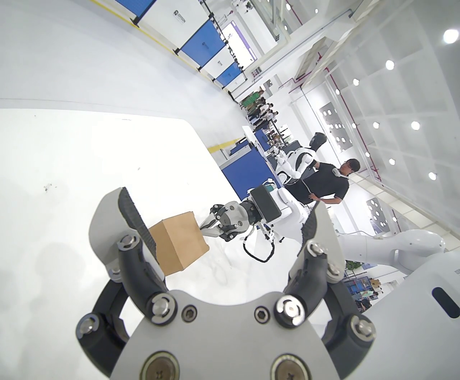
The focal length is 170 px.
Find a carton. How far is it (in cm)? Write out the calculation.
Location: (179, 240)
Edges: (167, 218), (189, 265)
Span in the image = √((189 − 167)² + (265 − 218)²) = 52 px
Actual span ≈ 8.3 cm
Distance = focal length × actual span / span in the image = 170 × 8.3 / 52 = 27.1 cm
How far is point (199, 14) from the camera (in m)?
3.133
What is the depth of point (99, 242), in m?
0.077
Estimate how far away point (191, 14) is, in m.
3.054
